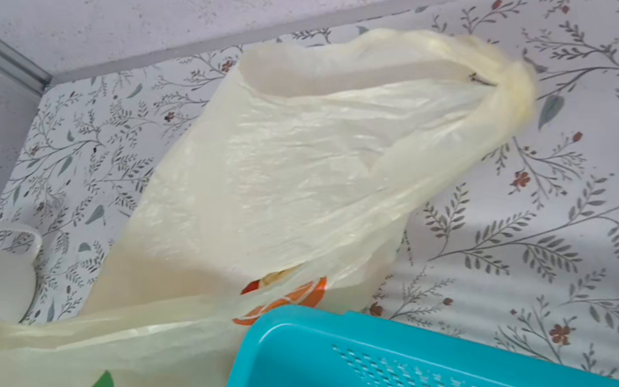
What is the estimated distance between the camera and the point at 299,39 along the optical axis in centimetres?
51.3

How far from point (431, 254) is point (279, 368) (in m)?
0.146

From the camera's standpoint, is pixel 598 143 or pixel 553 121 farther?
pixel 553 121

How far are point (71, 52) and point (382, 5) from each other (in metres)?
0.500

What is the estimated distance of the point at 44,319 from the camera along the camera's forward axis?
1.767 ft

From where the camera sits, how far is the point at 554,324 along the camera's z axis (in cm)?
26.7

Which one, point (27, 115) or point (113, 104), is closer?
point (113, 104)

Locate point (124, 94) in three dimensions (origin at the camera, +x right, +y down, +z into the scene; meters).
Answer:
(-0.245, -0.122, 0.642)

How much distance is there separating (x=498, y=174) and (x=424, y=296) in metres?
0.110

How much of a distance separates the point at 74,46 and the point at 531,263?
70.2 centimetres

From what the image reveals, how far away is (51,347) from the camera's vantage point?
243 mm

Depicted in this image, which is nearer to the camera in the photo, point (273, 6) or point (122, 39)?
point (273, 6)

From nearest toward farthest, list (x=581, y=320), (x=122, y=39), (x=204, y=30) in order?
(x=581, y=320), (x=204, y=30), (x=122, y=39)

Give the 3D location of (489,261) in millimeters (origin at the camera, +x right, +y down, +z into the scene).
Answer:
(138, 49, 306)

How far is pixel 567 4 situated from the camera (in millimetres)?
362

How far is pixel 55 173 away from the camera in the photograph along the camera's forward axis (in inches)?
25.58

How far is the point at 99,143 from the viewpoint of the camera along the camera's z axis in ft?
2.048

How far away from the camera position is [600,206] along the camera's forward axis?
0.928 ft

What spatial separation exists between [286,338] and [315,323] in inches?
1.10

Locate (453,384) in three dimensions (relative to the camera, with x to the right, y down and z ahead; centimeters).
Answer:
(7.8, 9.7, 21.3)

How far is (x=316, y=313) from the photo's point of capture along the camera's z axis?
0.248m

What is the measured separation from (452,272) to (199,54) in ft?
1.418

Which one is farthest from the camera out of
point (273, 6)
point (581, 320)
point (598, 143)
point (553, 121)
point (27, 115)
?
point (27, 115)
